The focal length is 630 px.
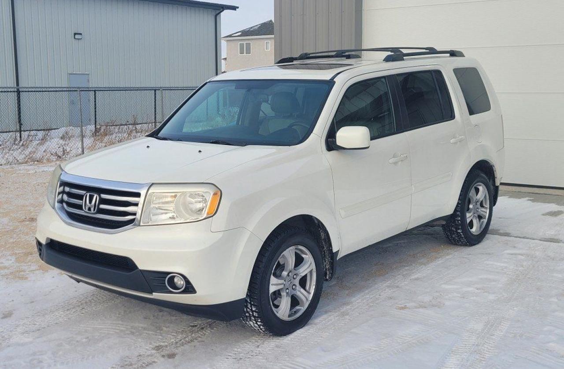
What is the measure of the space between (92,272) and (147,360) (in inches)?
26.0

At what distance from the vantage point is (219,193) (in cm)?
387

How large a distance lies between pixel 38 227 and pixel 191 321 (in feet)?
4.21

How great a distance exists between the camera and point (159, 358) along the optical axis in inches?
158

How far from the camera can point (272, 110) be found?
512 centimetres

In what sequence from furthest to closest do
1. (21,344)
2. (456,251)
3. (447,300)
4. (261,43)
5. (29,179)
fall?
(261,43)
(29,179)
(456,251)
(447,300)
(21,344)

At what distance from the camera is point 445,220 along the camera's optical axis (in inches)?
246

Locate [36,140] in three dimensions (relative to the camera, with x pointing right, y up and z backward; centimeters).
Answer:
(-674, 120, -1744)

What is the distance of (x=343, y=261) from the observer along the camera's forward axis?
6297 millimetres

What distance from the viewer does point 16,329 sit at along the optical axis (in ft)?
14.8

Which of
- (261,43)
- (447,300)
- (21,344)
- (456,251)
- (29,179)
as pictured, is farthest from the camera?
(261,43)

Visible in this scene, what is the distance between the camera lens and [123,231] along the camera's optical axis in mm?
3926

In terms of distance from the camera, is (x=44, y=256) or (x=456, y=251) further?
(x=456, y=251)

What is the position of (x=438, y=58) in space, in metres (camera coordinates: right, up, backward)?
(1.57, 1.26, -6.37)

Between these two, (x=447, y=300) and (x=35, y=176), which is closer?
(x=447, y=300)

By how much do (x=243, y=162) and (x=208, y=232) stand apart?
2.04 ft

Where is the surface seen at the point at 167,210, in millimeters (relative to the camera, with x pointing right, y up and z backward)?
(-700, -159, -3881)

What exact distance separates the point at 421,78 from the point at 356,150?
1.47 m

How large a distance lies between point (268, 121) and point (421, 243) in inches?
107

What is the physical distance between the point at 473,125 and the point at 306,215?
8.95 ft

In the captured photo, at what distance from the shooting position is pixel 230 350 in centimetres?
416

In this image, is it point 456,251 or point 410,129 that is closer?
point 410,129

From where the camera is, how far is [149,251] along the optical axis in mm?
3799
